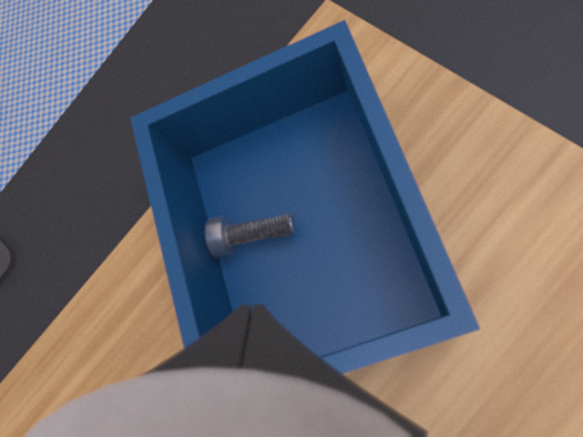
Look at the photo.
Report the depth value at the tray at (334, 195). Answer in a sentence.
The tray at (334, 195) appears at a camera distance of 0.16 metres.
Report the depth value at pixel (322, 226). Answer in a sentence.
Pixel (322, 226) appears at a camera distance of 0.16 metres.
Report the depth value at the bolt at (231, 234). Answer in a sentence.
The bolt at (231, 234) appears at a camera distance of 0.16 metres.
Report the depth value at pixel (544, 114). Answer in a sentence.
Pixel (544, 114) appears at a camera distance of 0.15 metres.
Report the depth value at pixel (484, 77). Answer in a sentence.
Pixel (484, 77) appears at a camera distance of 0.16 metres.
